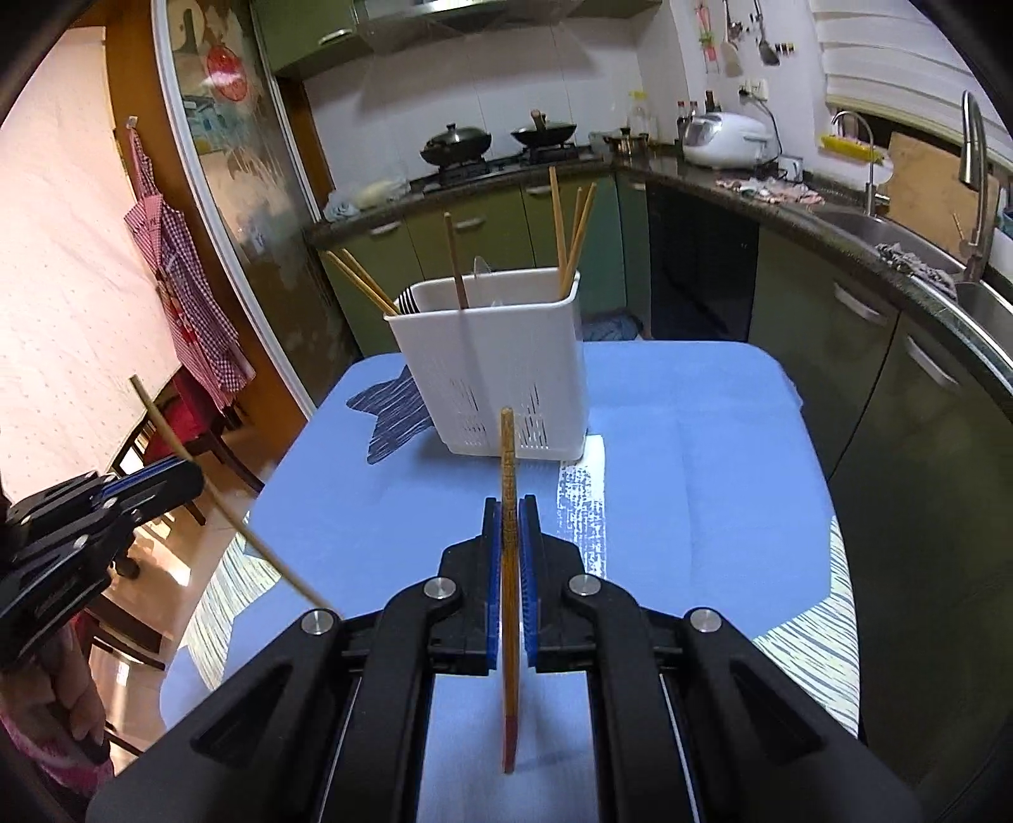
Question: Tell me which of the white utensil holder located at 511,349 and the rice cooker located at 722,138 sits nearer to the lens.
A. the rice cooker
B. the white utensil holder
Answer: B

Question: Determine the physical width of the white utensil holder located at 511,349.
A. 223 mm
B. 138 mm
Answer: B

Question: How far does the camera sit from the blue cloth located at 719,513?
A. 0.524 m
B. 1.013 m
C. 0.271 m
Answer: C

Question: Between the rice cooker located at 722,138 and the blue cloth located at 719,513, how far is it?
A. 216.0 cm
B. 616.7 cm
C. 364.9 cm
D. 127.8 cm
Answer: D

